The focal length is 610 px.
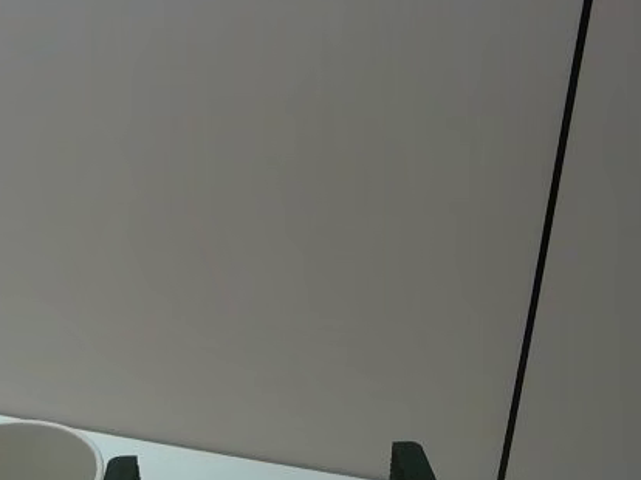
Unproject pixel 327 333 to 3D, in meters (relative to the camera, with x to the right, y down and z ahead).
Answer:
(0.004, 0.060, 0.386)

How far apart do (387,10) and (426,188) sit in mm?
95

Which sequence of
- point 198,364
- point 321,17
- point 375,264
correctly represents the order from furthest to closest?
point 198,364, point 375,264, point 321,17

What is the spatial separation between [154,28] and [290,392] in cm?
24.1

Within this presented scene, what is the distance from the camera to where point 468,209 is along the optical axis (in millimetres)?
350

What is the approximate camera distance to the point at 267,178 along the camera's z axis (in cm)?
36.3

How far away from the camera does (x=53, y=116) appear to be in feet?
1.225

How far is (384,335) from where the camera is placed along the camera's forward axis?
38.0 cm

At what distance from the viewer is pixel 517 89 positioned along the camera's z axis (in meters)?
0.328

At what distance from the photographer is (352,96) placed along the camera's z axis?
0.342 meters

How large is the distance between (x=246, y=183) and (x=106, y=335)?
155 mm

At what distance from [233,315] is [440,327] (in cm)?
13.0

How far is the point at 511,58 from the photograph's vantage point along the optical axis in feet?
1.065

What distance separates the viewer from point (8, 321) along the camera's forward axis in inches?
16.71

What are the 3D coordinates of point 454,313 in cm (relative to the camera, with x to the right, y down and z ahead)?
(7.8, 4.4, 36.8)

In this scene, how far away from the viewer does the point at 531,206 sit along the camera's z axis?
0.344 meters

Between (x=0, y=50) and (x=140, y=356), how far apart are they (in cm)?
21.8

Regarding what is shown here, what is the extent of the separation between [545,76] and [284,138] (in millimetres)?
138

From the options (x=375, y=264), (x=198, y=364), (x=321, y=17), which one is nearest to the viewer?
(x=321, y=17)

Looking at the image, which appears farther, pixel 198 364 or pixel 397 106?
pixel 198 364

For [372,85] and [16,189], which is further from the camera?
[16,189]

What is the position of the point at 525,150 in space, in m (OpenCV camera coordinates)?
(0.106, -0.046, 0.336)
